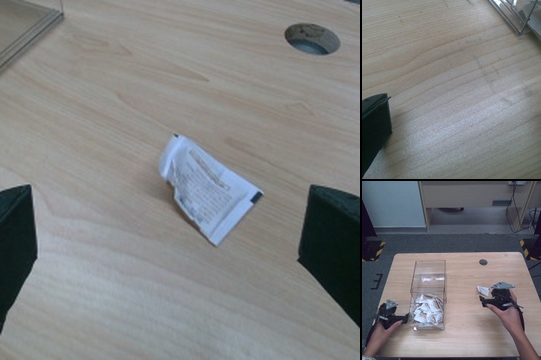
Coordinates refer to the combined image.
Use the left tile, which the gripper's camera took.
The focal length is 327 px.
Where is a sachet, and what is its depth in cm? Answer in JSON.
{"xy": [209, 188], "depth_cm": 19.3}
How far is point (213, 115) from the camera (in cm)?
24.5
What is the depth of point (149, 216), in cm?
19.8
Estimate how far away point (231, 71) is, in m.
0.274
